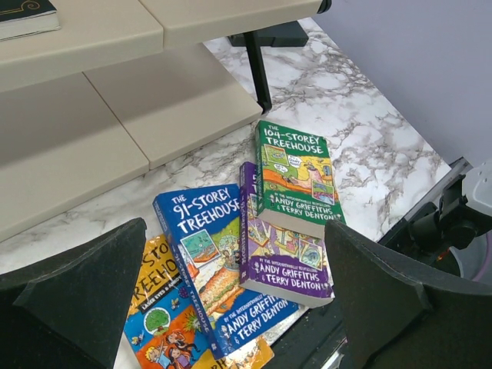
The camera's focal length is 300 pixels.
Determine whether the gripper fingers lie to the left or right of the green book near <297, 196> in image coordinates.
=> left
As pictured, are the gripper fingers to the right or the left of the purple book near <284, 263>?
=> left
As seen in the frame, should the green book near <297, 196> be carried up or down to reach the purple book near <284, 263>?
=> down
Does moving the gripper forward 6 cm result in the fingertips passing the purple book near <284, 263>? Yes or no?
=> no
